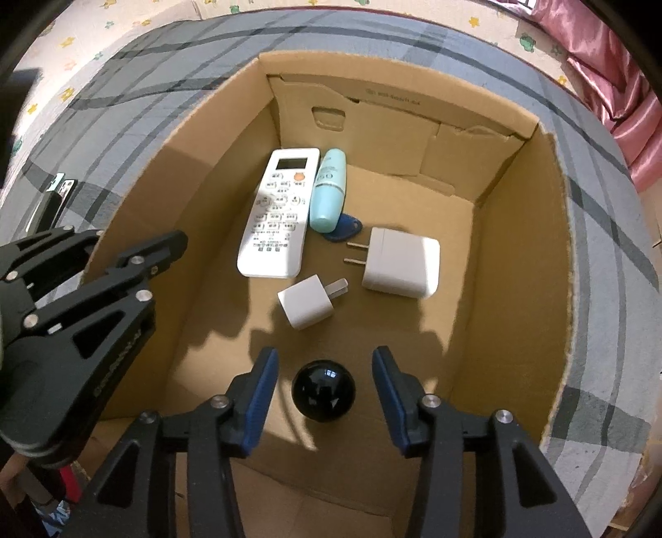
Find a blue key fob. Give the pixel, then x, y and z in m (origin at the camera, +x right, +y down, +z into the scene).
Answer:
(345, 231), at (0.015, -0.044, 0.196)

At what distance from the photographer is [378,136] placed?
18.3 centimetres

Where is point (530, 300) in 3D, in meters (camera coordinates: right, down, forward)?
(0.103, 0.006, 0.099)

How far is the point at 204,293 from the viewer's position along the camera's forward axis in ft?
0.633

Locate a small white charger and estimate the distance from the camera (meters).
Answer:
(306, 304), 0.159 meters

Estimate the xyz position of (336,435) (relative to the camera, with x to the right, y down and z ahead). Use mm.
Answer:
(7, 104, 158)

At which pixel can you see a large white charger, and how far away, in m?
[403,267], 0.162 m

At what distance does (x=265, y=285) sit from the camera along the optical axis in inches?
7.59

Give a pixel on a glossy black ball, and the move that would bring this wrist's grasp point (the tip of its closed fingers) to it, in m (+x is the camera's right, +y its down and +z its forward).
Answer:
[324,391], offset (-0.002, 0.019, -0.001)

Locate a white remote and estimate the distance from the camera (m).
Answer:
(281, 215), 0.185 m

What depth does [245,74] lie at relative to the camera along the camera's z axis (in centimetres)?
13.2

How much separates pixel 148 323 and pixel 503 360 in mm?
171

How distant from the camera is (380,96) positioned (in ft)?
0.477

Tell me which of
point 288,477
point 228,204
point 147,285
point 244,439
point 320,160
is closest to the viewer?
point 244,439

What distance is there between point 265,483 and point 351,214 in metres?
0.228

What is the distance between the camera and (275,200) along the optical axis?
0.630ft

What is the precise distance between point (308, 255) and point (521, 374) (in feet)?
0.544

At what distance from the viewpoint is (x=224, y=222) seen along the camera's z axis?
19.3 cm

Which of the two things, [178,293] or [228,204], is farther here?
[228,204]

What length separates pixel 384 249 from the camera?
16.6 cm

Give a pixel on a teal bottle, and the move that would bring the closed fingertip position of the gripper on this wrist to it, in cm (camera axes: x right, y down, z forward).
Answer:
(328, 190), offset (0.1, -11.0, 5.6)

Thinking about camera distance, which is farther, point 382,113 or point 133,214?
point 382,113

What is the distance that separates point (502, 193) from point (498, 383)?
0.145 m
